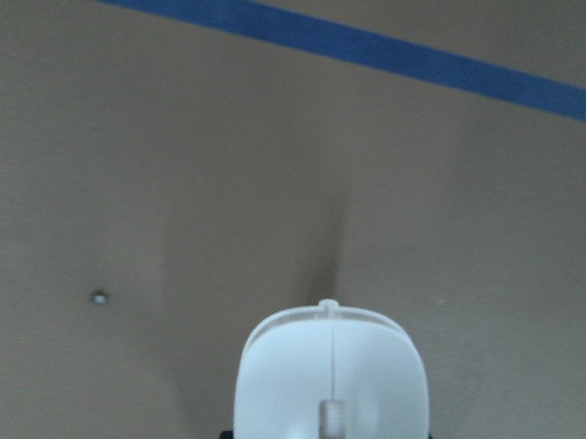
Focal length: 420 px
Q: Is the camera more than 400 mm away from the surface at column 57, row 383?
A) Yes B) No
A: B
Q: Does the camera see the surface at column 417, row 111 at a greater distance than the surface at column 401, row 379?
A) Yes B) No
A: A
Q: the depth at the surface at column 62, row 408?
A) 86 mm B) 174 mm C) 42 mm
A: B
Q: Depth estimate for the surface at column 70, row 396, please.
A) 761 mm B) 285 mm C) 465 mm D) 174 mm
A: D
Q: Could you tell me how far apart the surface at column 57, row 383 and the surface at column 70, row 396 really are? No need to be exact.
A: 8 mm
Q: Is the separation between the surface at column 272, row 332 and the camera under 300 mm?
A) No B) Yes
A: B
Q: Is the surface at column 440, row 38 out past 70 mm from the camera?
A) No B) Yes
A: B
